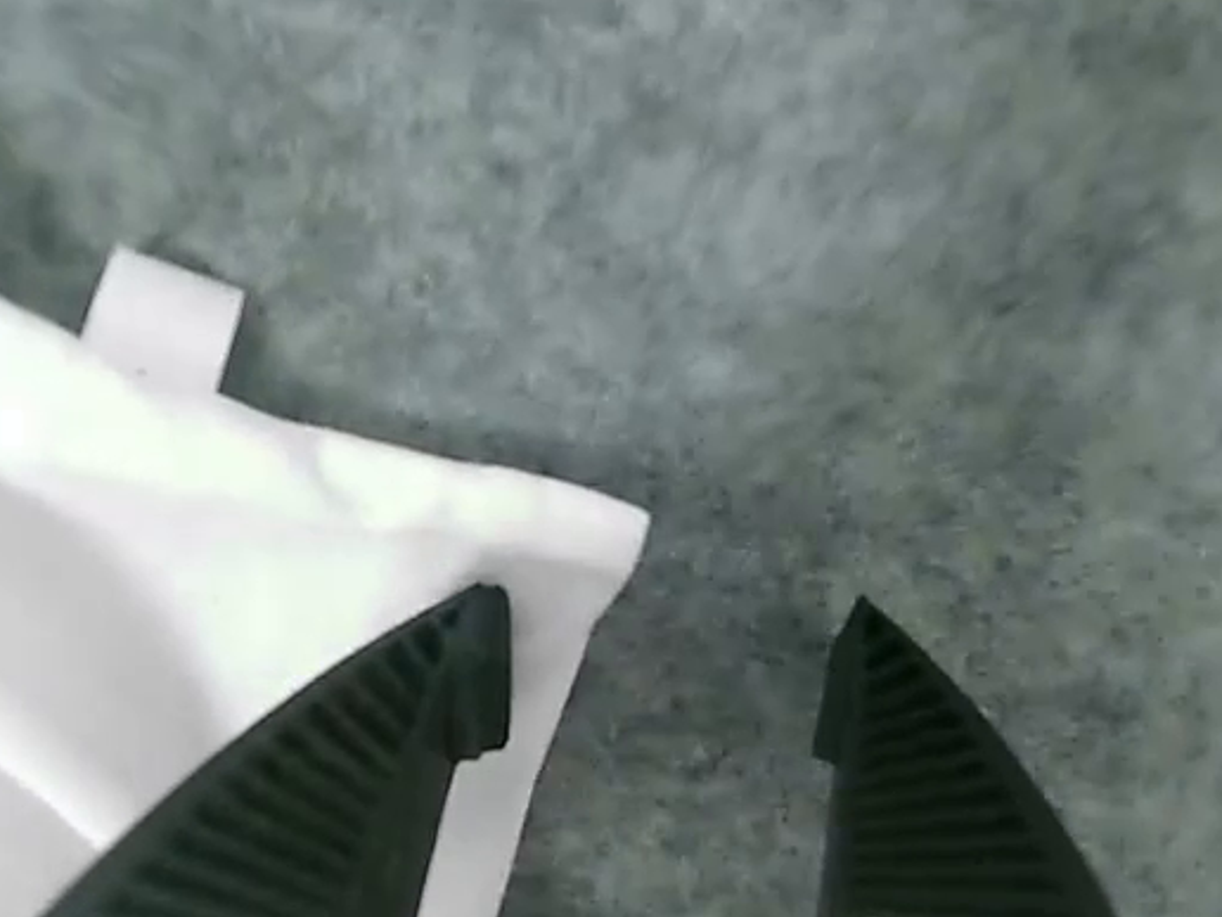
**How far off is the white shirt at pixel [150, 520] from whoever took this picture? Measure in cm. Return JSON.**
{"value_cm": 11.3}

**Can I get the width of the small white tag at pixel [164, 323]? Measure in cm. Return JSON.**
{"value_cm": 1.5}

